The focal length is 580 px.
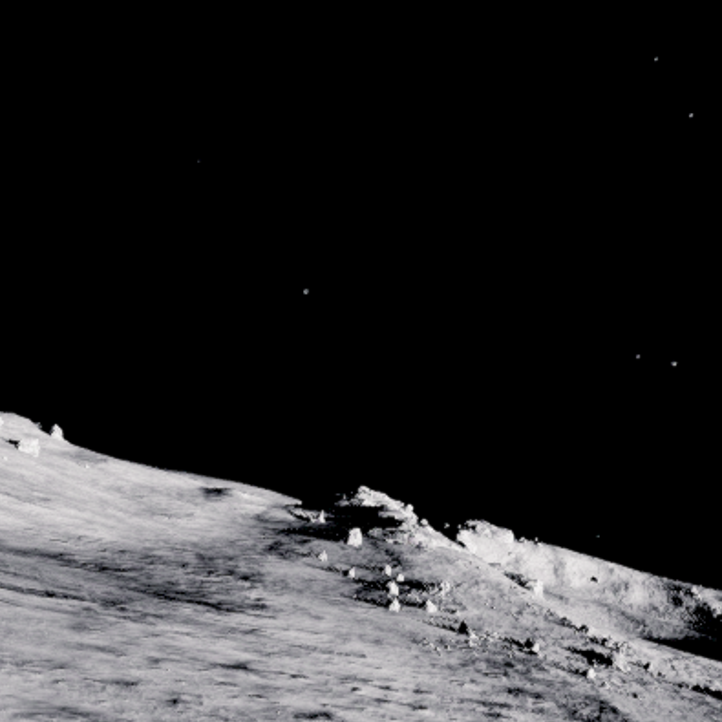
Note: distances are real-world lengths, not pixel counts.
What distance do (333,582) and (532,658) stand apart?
24719 mm

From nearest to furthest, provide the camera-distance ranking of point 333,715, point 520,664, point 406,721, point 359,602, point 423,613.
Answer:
1. point 333,715
2. point 406,721
3. point 520,664
4. point 359,602
5. point 423,613

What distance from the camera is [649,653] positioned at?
6354 cm

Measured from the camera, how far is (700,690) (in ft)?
159

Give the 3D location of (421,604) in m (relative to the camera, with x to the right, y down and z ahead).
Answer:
(5.90, 24.15, 54.32)

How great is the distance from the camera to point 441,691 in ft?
65.5

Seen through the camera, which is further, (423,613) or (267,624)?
(423,613)

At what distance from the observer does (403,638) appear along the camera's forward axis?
1302 inches

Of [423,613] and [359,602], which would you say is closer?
[359,602]

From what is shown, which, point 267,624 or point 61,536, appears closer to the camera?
point 267,624

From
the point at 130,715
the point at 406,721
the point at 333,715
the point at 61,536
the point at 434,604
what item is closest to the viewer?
the point at 130,715

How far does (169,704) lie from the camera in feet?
31.3

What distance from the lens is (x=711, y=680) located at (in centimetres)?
5631

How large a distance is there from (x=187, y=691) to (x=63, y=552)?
27.9 m

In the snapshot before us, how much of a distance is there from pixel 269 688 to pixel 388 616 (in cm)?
3194

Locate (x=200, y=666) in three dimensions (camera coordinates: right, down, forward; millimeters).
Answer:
(-3830, 7354, 12935)

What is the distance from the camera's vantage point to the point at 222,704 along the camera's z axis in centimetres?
1057

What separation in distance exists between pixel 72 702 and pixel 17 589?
8.97 meters

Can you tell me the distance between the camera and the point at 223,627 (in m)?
19.9

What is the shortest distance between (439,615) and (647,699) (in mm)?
20762

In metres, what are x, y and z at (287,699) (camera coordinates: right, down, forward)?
(-1.69, 7.92, 12.52)

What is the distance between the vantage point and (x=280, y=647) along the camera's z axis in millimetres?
19195

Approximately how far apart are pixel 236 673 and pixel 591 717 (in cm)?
1842
